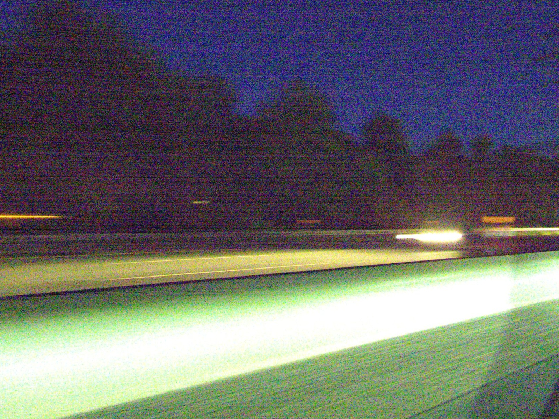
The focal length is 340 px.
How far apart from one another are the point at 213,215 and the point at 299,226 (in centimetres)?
816

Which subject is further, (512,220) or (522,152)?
(522,152)

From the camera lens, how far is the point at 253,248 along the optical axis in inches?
682

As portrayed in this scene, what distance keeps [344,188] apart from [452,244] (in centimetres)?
1263

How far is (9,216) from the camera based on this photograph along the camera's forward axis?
19.1 metres

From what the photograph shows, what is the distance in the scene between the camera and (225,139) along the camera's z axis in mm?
28403

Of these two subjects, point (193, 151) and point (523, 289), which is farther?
point (193, 151)

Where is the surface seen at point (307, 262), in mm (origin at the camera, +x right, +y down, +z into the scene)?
(932, 1668, 11162)

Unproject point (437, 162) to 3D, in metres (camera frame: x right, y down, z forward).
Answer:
(25.88, -7.35, 55.75)

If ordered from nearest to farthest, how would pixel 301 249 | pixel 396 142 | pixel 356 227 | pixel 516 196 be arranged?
1. pixel 301 249
2. pixel 356 227
3. pixel 396 142
4. pixel 516 196

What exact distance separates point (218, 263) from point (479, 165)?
54491mm

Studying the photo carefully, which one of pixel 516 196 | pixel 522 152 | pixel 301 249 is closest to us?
pixel 301 249

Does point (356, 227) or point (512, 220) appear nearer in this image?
point (356, 227)

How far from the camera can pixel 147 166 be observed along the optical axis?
83.2 feet

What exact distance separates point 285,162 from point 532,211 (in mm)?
40973

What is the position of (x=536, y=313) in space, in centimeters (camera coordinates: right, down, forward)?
(393, 153, 517)

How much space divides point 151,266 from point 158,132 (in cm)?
1897

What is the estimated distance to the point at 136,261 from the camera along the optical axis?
11.7 metres

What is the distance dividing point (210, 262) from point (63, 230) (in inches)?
502

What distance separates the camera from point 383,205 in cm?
3103

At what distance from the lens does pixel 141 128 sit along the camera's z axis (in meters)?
25.5

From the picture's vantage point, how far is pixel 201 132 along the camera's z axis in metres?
27.4

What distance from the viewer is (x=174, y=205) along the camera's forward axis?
22461 millimetres
